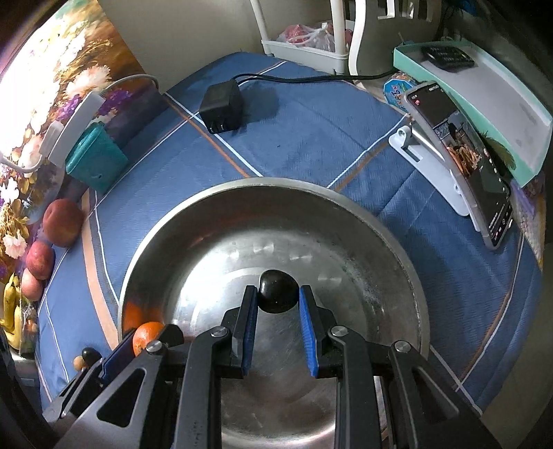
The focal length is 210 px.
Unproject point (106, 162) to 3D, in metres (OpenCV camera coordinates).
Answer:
(-0.239, -0.107, 0.215)

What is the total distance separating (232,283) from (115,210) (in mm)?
198

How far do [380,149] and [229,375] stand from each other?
0.22 meters

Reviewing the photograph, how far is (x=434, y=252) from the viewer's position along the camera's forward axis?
0.14m

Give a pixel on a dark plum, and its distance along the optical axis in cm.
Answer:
[278,291], 11.4 cm

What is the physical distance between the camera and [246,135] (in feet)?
0.70

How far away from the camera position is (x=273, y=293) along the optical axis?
11.3cm

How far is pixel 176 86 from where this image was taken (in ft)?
1.02

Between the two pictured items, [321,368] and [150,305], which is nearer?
[321,368]

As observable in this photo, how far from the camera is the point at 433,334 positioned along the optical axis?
11.8 centimetres

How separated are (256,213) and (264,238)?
0.02 m

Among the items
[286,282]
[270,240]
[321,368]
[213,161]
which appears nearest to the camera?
[321,368]

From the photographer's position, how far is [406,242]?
0.15m

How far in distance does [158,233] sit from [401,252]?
0.590 ft

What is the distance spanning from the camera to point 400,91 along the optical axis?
0.19 m

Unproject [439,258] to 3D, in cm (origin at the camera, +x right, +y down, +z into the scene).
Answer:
(13.6, 1.7, 13.6)

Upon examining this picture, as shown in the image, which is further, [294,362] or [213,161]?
[213,161]

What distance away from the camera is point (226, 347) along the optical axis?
2.83 inches
